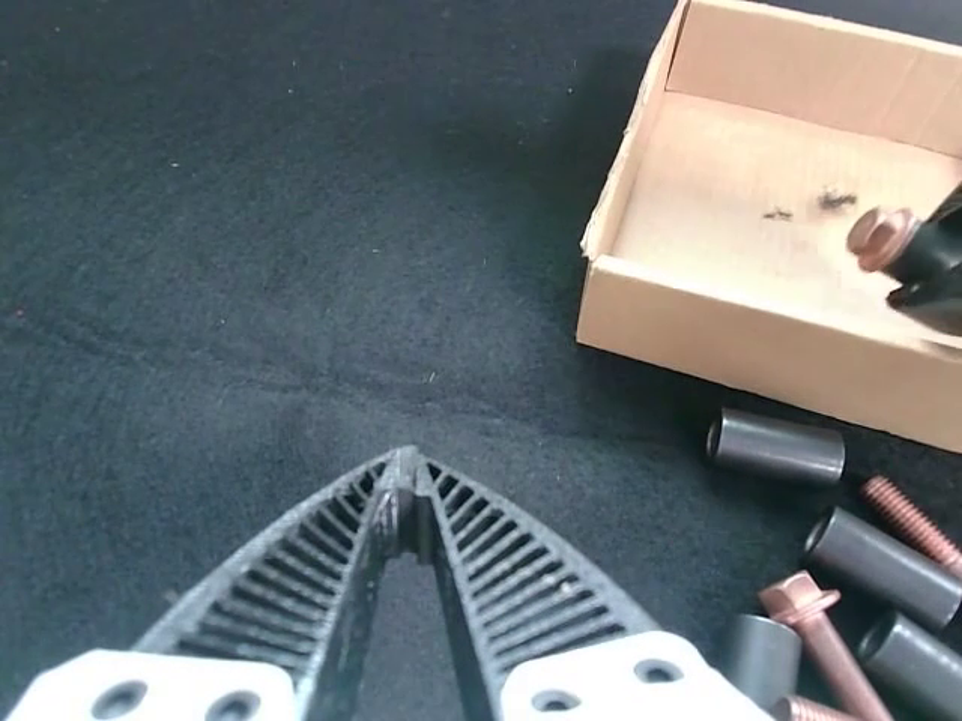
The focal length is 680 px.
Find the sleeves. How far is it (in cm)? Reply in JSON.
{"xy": [773, 446], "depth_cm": 19.0}
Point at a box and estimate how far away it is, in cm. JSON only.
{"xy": [707, 314], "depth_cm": 19.3}
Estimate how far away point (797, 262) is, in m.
0.243
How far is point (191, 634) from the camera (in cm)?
8.1
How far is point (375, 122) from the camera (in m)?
0.275
